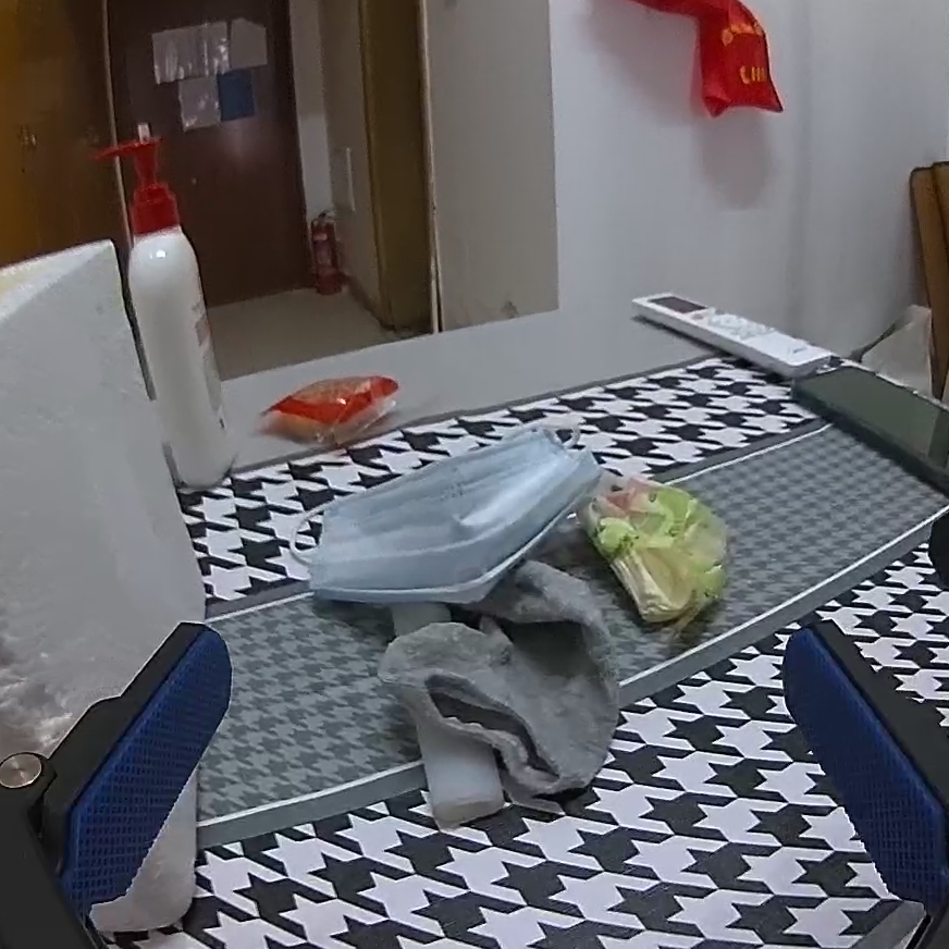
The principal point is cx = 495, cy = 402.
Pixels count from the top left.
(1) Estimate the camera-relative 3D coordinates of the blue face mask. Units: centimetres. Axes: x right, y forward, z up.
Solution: (-1.8, 22.6, -3.3)
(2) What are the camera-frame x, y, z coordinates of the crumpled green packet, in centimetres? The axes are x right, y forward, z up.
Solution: (6.0, 25.4, -4.4)
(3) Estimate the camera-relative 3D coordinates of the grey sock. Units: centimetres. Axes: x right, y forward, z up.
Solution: (0.2, 21.1, -8.4)
